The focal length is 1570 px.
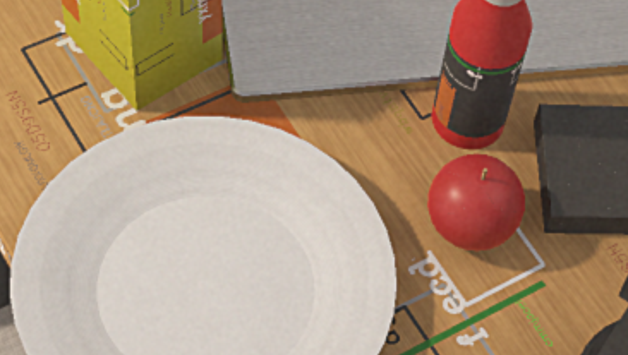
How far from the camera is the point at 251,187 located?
3.358 ft

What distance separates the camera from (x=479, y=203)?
97.2 cm

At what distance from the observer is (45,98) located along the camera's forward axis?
106.0cm

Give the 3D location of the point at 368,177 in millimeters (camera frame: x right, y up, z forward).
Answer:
(36, 0, 1042)

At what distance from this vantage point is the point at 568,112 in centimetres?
105.0

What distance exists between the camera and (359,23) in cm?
109.3

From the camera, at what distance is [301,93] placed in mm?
1065

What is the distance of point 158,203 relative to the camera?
1.017 meters

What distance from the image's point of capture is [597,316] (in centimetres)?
99.6

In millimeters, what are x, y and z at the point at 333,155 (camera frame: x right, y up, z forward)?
(13, 15, 1049)

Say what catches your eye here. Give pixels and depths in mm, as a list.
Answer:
- plate (203, 283): 989 mm
- bottle (484, 55): 968 mm
